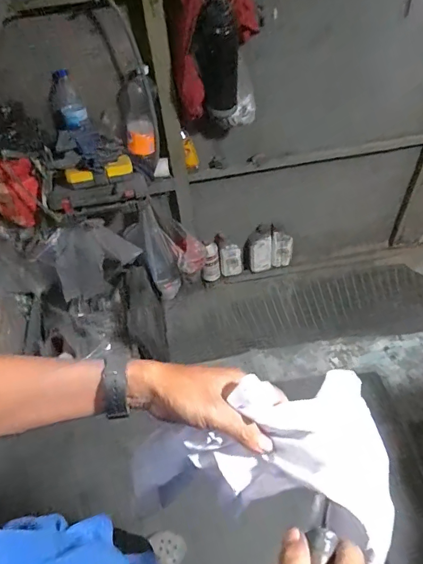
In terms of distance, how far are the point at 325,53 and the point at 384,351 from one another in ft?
3.475

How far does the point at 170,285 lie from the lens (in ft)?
4.888

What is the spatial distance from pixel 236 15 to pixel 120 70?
1.408 ft

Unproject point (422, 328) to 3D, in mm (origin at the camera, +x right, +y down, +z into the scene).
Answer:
(823, 178, 1530)

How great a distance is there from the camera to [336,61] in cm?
118.7

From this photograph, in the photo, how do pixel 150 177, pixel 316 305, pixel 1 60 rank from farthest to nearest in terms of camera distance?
1. pixel 316 305
2. pixel 150 177
3. pixel 1 60

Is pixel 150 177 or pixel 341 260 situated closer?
pixel 150 177

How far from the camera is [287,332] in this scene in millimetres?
1633

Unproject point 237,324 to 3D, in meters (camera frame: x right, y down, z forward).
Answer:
(0.112, 0.178, 1.683)

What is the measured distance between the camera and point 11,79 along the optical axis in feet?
3.471

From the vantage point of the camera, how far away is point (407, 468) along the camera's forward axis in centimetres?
121.4

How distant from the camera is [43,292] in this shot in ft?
4.567

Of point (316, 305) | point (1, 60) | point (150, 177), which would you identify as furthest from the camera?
point (316, 305)

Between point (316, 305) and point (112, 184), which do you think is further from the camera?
point (316, 305)

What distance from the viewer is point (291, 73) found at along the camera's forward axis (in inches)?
47.04

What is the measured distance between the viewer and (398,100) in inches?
49.98

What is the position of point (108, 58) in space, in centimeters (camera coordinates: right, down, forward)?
(-30.7, -66.8, 112.9)

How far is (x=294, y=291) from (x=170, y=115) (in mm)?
876

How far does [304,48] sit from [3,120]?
2.939 feet

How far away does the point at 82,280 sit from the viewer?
140.4 cm

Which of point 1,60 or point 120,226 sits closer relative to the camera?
point 1,60

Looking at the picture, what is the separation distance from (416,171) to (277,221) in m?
0.557

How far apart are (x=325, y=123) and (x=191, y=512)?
4.309 feet
